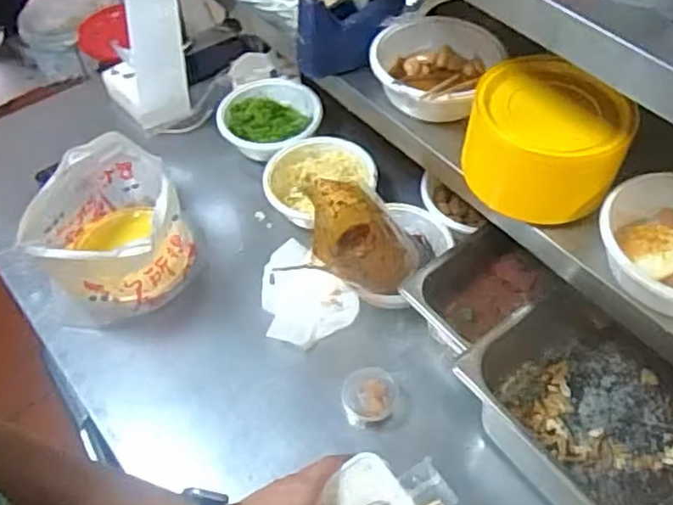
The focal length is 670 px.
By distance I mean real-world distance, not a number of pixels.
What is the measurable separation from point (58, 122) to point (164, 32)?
1.068ft

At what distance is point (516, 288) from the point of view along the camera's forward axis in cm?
90.6

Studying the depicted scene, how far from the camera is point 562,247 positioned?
27.97 inches

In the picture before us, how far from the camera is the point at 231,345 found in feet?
3.111

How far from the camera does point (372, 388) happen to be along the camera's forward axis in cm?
84.2

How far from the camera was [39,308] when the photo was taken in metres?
0.990

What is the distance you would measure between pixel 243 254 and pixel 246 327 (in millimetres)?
140

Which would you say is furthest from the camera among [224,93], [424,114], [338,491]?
[224,93]

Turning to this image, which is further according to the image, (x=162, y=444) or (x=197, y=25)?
(x=197, y=25)

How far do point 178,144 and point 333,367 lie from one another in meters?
0.554

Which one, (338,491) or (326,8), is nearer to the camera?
(338,491)

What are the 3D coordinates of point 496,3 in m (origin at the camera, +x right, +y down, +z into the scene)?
(0.141, -0.220, 0.578)

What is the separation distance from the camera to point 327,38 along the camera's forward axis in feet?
2.903

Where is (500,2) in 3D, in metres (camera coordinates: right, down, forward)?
(0.144, -0.219, 0.574)

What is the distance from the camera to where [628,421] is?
81.0 cm

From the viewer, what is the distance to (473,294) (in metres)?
0.904

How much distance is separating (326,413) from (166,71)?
619 mm

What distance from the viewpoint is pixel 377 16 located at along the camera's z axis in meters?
0.871

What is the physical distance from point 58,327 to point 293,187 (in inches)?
15.74

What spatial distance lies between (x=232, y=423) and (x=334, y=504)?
23.5 cm

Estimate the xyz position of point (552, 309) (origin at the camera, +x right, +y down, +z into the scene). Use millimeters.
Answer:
(293, 77, 884)

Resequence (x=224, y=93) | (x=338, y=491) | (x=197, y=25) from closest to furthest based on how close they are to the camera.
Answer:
(x=338, y=491), (x=224, y=93), (x=197, y=25)
